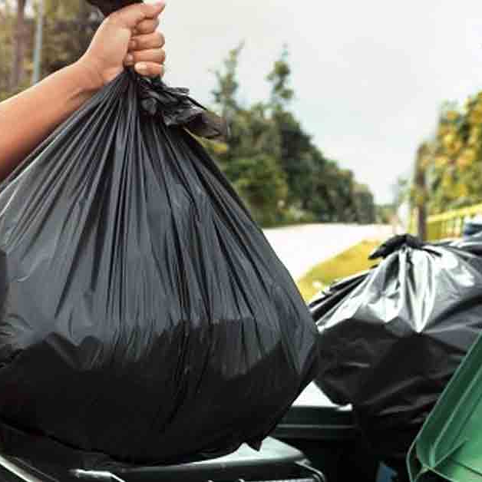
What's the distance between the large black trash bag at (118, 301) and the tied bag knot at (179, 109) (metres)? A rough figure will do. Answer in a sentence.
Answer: The vector from the large black trash bag at (118, 301) to the tied bag knot at (179, 109) has a length of 0.3 m.
